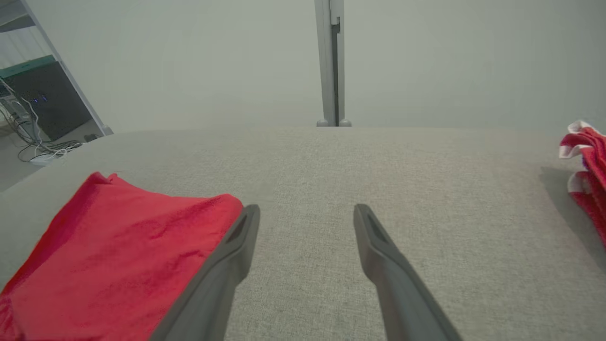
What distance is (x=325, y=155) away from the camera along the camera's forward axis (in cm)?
33.4

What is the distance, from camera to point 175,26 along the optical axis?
0.691 m

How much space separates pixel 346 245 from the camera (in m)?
0.212

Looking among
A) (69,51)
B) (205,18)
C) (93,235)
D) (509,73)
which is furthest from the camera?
(69,51)

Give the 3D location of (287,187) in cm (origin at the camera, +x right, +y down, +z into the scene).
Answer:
(-1.8, -0.1, 28.2)

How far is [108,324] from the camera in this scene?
0.163 meters

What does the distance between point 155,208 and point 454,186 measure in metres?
0.316

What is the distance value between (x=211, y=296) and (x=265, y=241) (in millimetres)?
162

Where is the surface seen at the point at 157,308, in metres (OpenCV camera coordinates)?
(-0.106, 0.088, 0.168)

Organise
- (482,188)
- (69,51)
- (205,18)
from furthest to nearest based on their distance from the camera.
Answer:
(69,51)
(205,18)
(482,188)

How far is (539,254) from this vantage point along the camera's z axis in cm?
18.6

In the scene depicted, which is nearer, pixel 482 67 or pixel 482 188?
pixel 482 188

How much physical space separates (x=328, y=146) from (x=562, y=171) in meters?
0.289

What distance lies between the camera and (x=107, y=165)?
408 mm

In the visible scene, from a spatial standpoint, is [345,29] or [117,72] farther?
[117,72]

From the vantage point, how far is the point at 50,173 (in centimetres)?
43.6

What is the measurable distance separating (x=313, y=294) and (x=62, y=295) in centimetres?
20.4

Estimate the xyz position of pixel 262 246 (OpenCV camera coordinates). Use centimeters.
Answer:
(-3.8, 5.5, 22.2)

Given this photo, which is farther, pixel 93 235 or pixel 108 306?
pixel 93 235

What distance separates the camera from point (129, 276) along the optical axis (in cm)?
18.6

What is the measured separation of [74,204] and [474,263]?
397mm

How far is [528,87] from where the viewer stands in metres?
0.551

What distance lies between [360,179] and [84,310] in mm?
283
